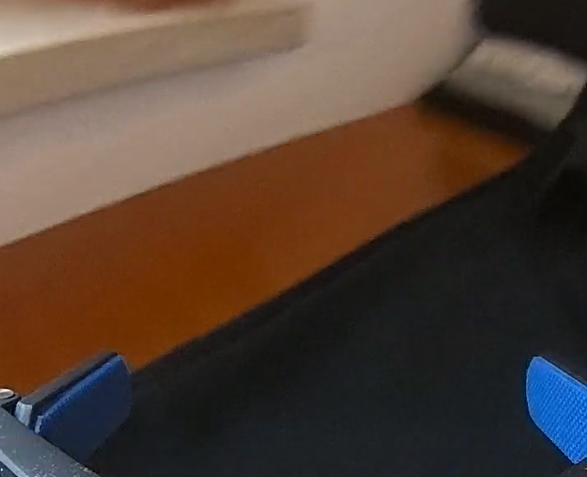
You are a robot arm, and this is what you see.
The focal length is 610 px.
Q: distance between the surface at column 135, row 247 and the surface at column 571, row 165?
33.6 cm.
What distance is the surface at column 50, row 53 from the camera at?
24.7 cm.
Between the surface at column 348, row 133 and the surface at column 145, row 246, which is further from where the shot was taken?
The surface at column 348, row 133.
hey which is further back, the surface at column 135, row 247 or the surface at column 571, row 165
The surface at column 571, row 165.
What depth would a depth sensor at the camera report for the surface at column 459, row 434?
22.5 cm.
I'd like the distance from the camera to the surface at column 470, row 439.
22.2 cm.
